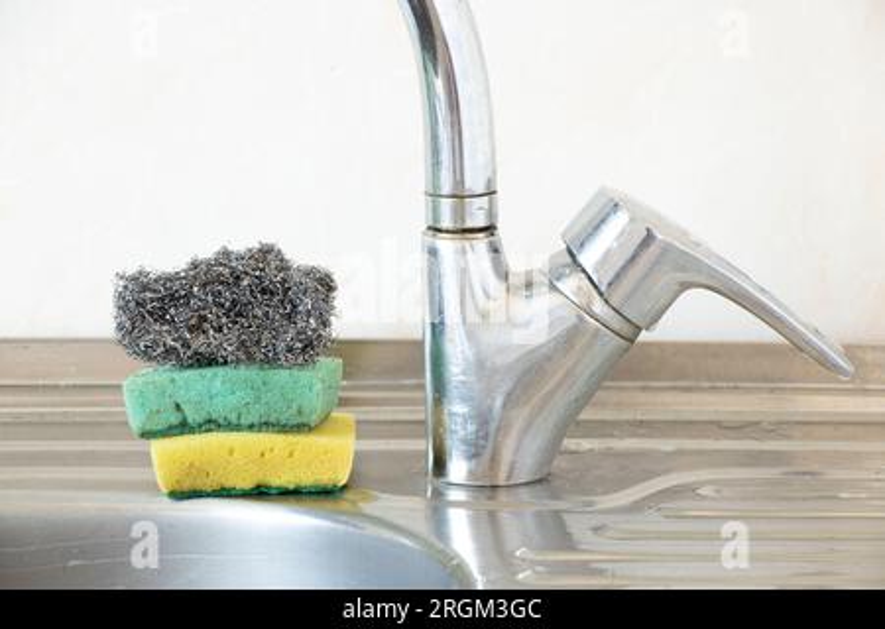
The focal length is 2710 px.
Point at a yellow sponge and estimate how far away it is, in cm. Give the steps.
Position in the image: (256, 460)
Endpoints: (154, 468), (353, 453)
Apparent size = √((353 − 154)² + (468 − 453)²) = 200 px
Actual size ≈ 8.2 cm
Depth = focal length × actual size ÷ apparent size = 2710 × 8.2 ÷ 200 = 111.1 cm
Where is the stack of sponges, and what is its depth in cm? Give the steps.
Position in the image: (236, 374)
Endpoints: (187, 266), (290, 490)
Apparent size = √((290 − 187)² + (490 − 266)²) = 247 px
Actual size ≈ 10.1 cm
Depth = focal length × actual size ÷ apparent size = 2710 × 10.1 ÷ 247 = 110.8 cm
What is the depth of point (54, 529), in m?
1.137
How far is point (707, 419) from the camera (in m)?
1.232
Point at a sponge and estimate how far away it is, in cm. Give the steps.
Position in the image: (227, 311)
Endpoints: (115, 315), (333, 305)
Apparent size = √((333 − 115)² + (315 − 305)²) = 218 px
Actual size ≈ 8.9 cm
Depth = focal length × actual size ÷ apparent size = 2710 × 8.9 ÷ 218 = 110.6 cm
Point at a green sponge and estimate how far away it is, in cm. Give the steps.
Position in the image: (231, 398)
Endpoints: (126, 405), (337, 392)
Apparent size = √((337 − 126)² + (405 − 392)²) = 211 px
Actual size ≈ 8.6 cm
Depth = focal length × actual size ÷ apparent size = 2710 × 8.6 ÷ 211 = 110.5 cm
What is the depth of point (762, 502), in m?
1.134
